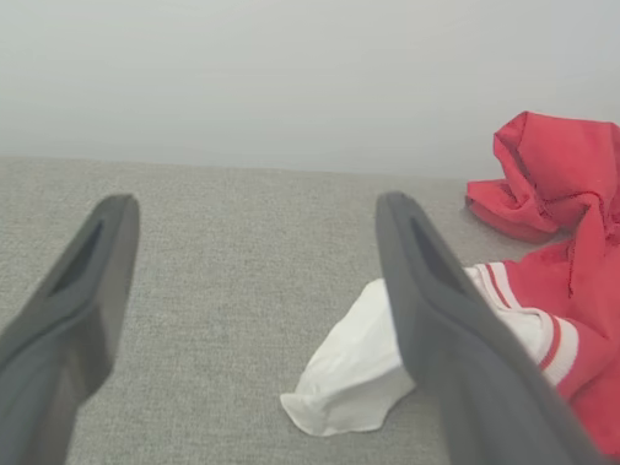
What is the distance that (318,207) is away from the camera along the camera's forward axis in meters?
0.43

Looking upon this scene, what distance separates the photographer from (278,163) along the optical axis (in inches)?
25.81

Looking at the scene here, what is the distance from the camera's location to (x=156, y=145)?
24.93 inches

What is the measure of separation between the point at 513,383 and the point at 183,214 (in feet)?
1.16

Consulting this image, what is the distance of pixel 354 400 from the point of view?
262mm

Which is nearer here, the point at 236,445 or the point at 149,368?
the point at 236,445

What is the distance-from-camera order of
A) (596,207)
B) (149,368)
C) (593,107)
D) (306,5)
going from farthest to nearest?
(593,107), (306,5), (596,207), (149,368)

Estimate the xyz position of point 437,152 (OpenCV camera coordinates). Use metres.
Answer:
(0.140, -0.089, 0.665)

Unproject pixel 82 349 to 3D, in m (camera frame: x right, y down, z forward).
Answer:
(-0.030, 0.015, 0.080)

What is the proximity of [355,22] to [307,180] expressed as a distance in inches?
8.20

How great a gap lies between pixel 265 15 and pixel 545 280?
372 mm

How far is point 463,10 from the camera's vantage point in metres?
0.58

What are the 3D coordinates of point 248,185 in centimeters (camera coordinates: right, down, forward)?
(-4.7, -3.6, 45.3)

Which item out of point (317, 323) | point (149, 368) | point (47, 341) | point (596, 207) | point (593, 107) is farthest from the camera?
point (593, 107)

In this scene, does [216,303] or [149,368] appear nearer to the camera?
[149,368]

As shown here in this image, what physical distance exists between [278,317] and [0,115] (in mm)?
450

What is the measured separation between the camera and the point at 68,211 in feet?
1.29

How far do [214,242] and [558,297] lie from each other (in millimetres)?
199

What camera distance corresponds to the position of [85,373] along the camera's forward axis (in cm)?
8.2

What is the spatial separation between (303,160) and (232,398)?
0.41 metres

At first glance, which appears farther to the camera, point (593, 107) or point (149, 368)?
point (593, 107)

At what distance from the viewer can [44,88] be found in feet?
1.94

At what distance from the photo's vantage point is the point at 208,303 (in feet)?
1.06
